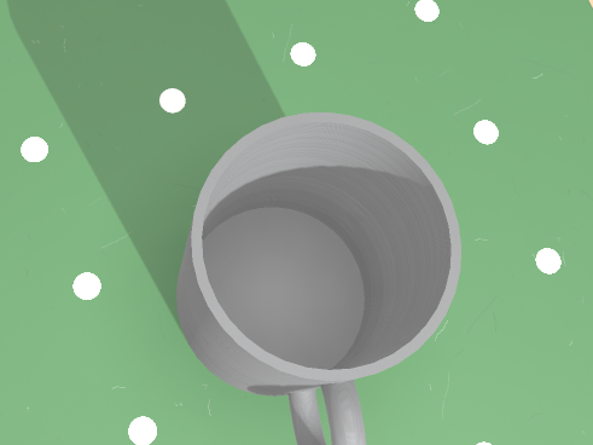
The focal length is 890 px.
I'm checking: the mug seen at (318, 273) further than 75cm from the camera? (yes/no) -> No
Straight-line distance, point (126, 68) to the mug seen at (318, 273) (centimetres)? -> 12cm
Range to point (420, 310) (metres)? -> 0.27m
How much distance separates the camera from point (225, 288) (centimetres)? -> 35cm
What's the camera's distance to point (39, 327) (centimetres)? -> 34cm
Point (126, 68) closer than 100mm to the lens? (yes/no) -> No
